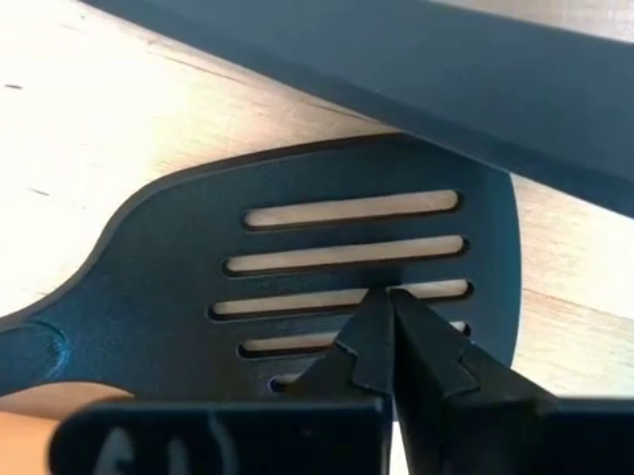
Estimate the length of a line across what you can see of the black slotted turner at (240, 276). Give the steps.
Real size ≈ 12.1 cm
Edges: (27, 307), (517, 238)
Apparent size = √((517 − 27)² + (307 − 238)²) = 495 px
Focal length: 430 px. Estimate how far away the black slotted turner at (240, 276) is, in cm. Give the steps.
Depth = focal length × real size / apparent size = 430 × 12.1 / 495 = 10.5 cm
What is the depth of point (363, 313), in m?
0.088
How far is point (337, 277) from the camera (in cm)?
10.2
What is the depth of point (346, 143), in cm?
9.4
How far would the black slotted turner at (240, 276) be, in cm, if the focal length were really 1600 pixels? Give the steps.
Depth = focal length × real size / apparent size = 1600 × 12.1 / 495 = 39.1 cm
